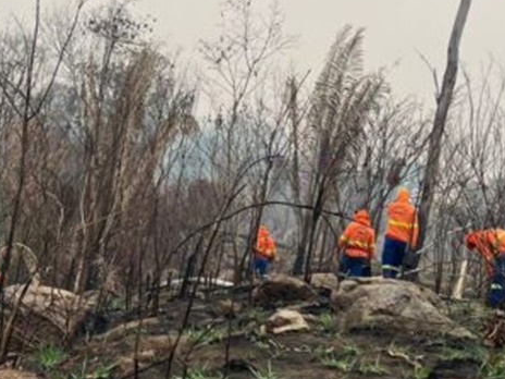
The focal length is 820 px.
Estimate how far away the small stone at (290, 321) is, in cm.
705.1
